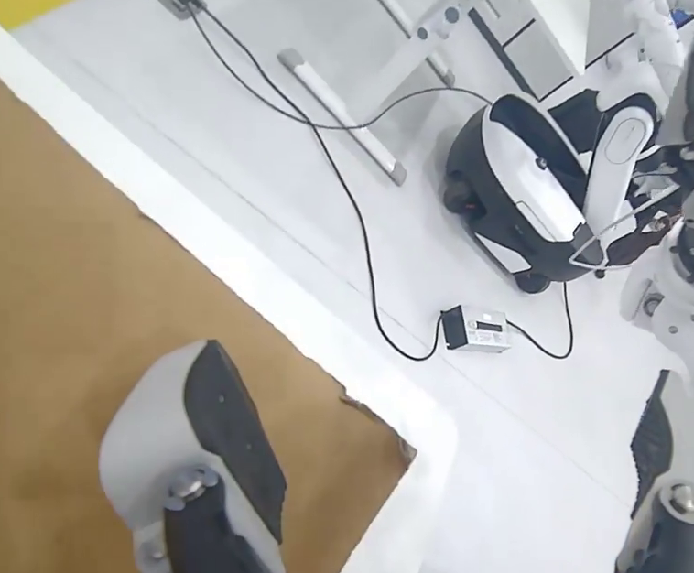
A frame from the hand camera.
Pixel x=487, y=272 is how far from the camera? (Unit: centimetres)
158 cm
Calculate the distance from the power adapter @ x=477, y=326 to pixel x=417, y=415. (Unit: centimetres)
104 cm
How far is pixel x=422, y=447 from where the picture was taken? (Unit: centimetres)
41 cm
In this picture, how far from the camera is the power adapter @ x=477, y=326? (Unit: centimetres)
140 cm
